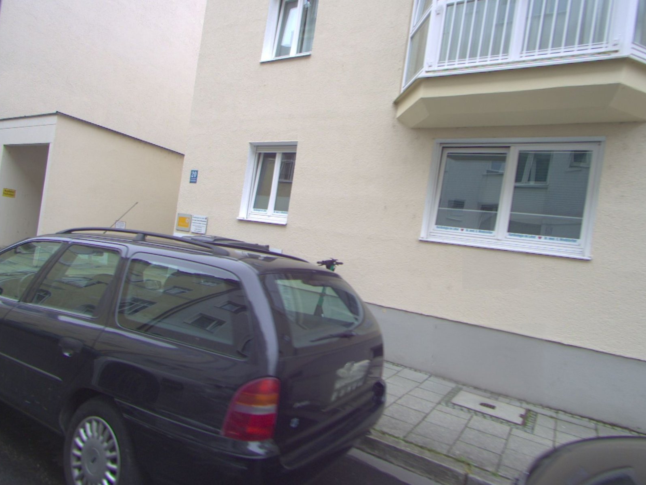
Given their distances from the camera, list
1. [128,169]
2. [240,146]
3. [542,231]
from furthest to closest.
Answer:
1. [128,169]
2. [240,146]
3. [542,231]

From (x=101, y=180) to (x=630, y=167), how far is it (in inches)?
502

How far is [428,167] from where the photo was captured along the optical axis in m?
5.49

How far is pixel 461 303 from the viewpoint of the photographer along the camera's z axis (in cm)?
511

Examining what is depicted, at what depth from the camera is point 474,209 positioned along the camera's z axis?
540 cm

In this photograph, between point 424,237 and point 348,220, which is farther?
point 348,220

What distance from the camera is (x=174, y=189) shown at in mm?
14129

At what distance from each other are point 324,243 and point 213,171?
2.90m

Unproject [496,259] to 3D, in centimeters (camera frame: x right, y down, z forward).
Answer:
(217, 20, 496)

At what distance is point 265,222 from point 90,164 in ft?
25.7

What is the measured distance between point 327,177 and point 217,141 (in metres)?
2.69

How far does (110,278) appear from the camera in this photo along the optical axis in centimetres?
289

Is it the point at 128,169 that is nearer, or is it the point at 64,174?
the point at 64,174

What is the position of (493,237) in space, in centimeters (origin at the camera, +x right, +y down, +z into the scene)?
(223, -6, 519)

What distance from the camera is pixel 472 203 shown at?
17.8ft

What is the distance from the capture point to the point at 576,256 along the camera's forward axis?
4.65 m

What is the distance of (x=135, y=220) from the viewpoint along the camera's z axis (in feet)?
42.8

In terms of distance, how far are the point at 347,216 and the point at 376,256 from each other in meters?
0.77

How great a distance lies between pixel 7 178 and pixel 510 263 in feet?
49.3

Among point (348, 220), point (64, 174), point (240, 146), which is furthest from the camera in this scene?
point (64, 174)

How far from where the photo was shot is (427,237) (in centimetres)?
560

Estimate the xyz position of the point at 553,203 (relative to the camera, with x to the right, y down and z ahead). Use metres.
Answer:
(2.83, -0.47, 4.89)
